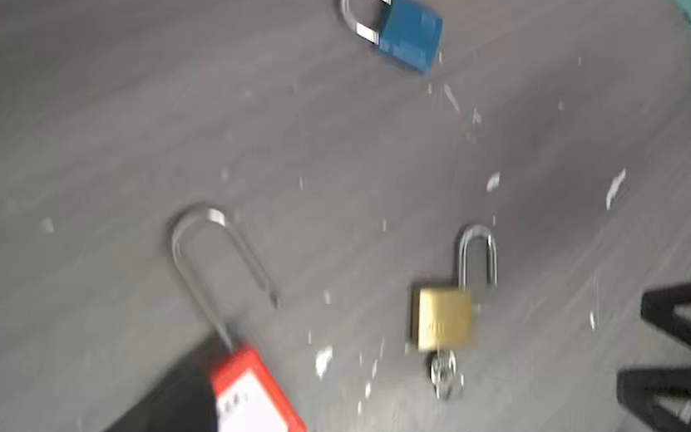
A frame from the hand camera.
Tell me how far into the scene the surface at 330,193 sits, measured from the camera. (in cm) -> 31.1
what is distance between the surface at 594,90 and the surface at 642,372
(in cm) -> 22.6
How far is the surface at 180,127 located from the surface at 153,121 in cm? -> 1.2
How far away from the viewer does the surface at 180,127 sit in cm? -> 28.6
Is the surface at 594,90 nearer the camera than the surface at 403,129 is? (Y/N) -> N
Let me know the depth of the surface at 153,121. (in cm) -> 28.2
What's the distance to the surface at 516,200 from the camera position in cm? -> 35.6
